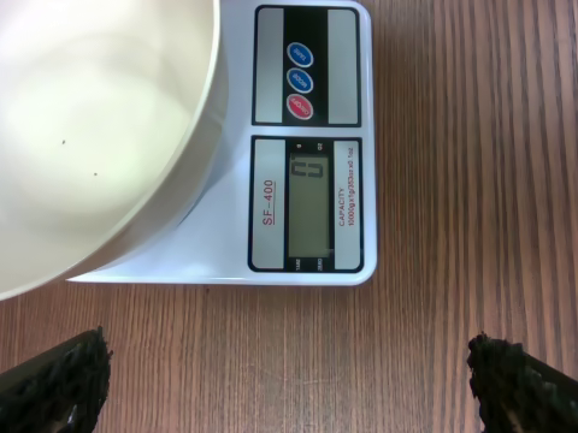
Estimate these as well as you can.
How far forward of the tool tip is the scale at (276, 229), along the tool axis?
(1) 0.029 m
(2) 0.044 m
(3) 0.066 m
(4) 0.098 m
(4) 0.098 m

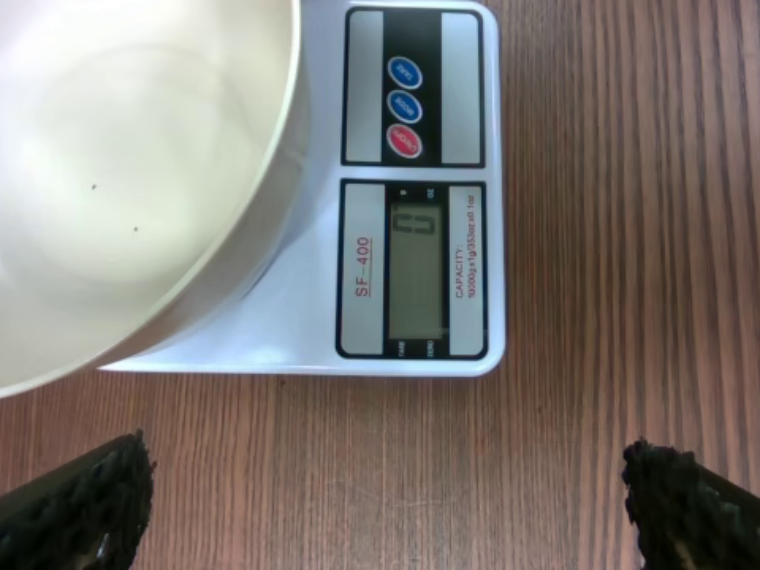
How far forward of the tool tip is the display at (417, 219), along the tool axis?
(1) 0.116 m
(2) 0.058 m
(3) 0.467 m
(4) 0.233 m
(1) 0.116 m

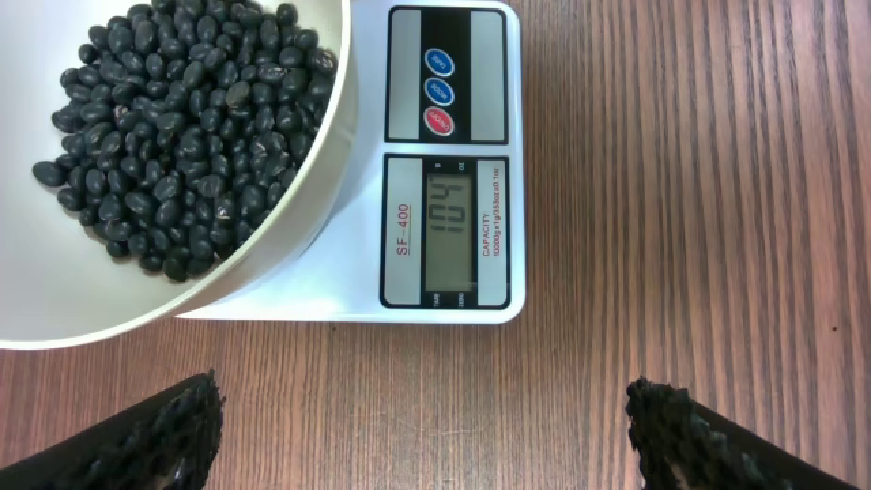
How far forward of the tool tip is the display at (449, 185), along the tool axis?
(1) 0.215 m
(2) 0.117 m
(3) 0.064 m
(2) 0.117 m

